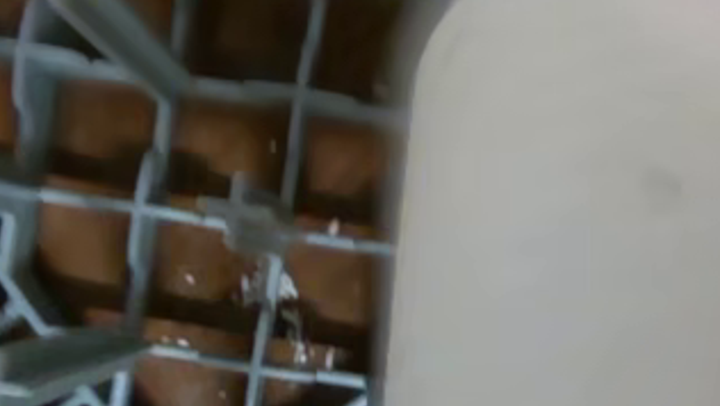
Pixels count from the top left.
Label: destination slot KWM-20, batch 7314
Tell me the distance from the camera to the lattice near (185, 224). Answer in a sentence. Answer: It's about 220 mm away.
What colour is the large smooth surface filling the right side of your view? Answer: It is a pale off-white or light grey.
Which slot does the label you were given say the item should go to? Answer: Slot KWM-20.
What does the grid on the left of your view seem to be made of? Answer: Probably plastic.
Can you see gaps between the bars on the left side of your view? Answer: Yes, you can.
